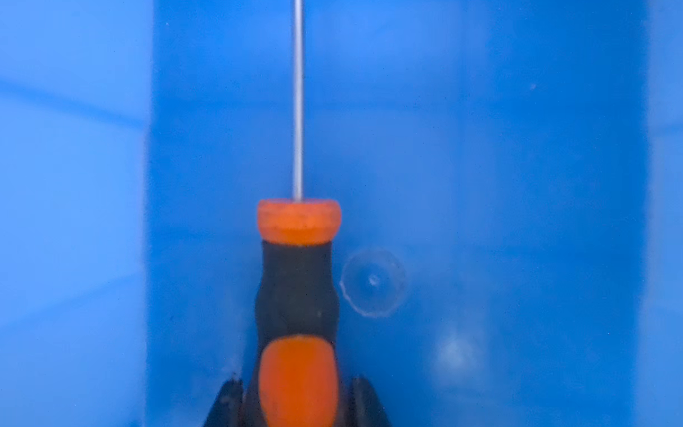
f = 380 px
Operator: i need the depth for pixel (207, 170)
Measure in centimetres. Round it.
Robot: about 10 centimetres
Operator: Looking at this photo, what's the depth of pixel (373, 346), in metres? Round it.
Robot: about 0.10 metres
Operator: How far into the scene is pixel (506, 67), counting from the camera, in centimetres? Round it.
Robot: about 10 centimetres
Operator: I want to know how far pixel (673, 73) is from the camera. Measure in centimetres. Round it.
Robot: about 9 centimetres
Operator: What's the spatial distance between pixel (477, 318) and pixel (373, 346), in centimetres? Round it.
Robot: about 3 centimetres
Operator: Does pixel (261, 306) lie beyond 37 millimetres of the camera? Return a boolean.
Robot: true
